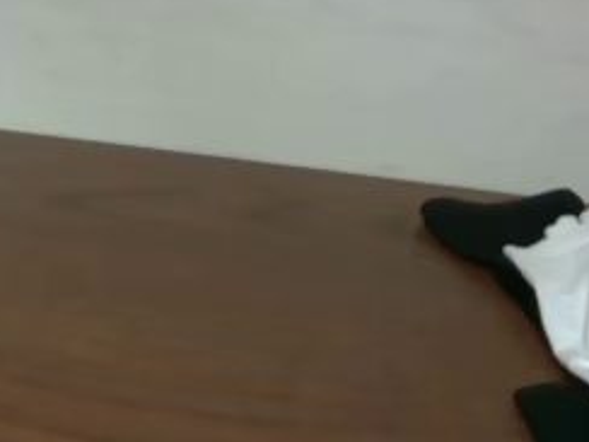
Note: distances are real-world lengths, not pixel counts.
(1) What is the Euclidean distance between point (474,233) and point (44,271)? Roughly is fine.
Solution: 28 centimetres
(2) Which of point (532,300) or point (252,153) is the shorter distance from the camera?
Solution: point (532,300)
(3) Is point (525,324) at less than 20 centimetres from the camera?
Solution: no
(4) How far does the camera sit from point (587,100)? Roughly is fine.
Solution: 60 centimetres
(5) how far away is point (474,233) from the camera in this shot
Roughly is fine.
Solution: 54 centimetres
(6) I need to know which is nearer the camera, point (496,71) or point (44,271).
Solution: point (44,271)
